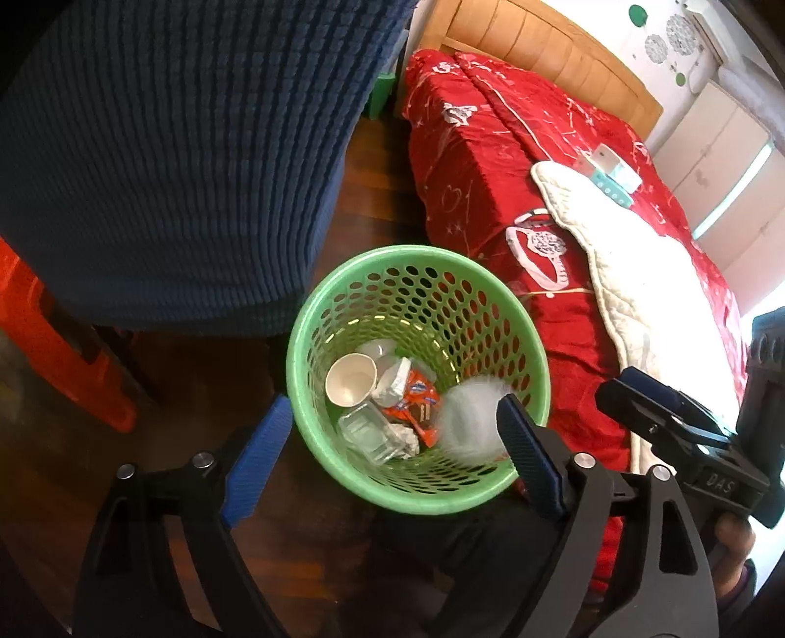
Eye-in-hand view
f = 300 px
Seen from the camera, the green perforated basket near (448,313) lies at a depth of 16.2 in.
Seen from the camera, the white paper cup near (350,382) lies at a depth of 15.8 in.
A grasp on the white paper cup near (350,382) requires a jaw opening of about 2.6 in.
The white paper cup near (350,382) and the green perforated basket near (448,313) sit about 6.4 in from each other.
